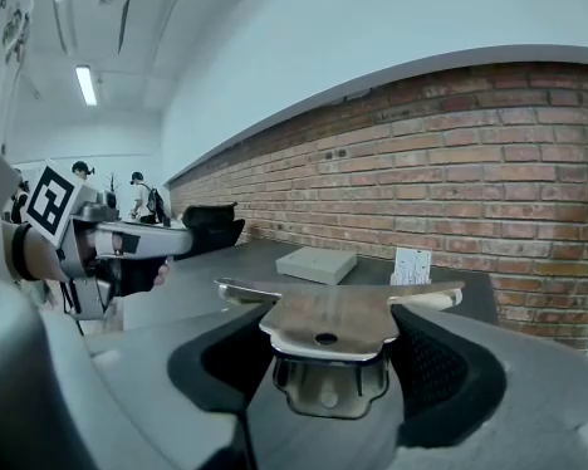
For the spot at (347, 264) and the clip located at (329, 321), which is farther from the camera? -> spot at (347, 264)
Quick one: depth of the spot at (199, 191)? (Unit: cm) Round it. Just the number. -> 225
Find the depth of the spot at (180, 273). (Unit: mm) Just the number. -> 775
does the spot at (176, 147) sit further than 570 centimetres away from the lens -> no
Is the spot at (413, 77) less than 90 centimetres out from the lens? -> yes
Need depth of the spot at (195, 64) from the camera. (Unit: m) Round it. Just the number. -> 1.59
